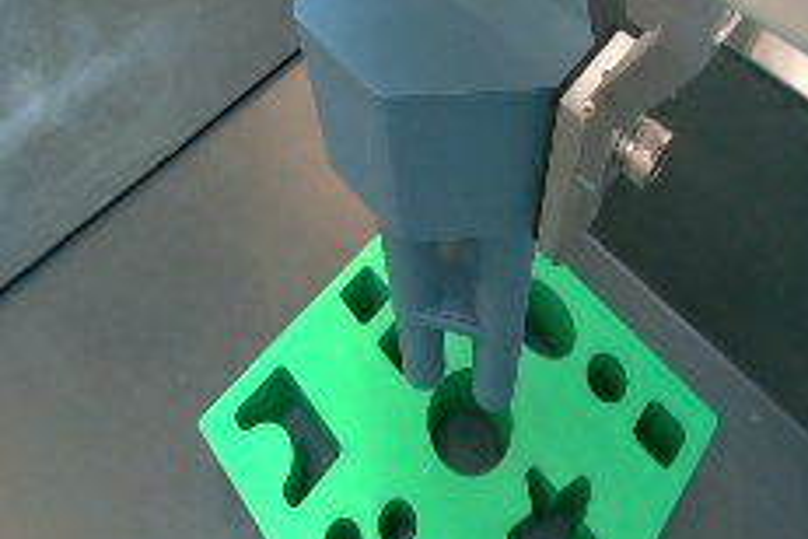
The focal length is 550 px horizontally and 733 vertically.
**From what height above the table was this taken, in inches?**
14.8

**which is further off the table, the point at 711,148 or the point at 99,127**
point at 711,148

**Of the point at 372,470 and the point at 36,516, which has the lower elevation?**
point at 36,516

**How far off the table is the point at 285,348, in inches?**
1.9

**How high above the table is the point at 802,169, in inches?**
5.5

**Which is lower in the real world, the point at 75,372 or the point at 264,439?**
point at 75,372

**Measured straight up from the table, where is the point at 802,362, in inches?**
1.6

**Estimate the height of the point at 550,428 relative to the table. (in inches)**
1.9

